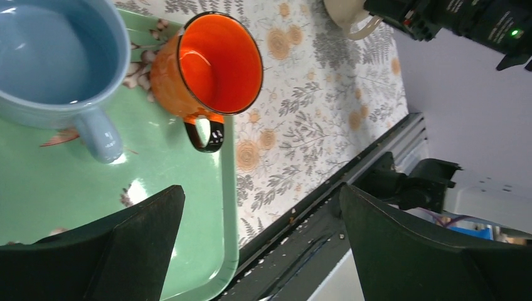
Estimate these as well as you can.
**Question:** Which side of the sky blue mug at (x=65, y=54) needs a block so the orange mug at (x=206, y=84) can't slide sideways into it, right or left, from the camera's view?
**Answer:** Right.

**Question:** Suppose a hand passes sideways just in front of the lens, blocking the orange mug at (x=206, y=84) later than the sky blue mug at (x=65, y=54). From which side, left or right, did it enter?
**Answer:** Left.

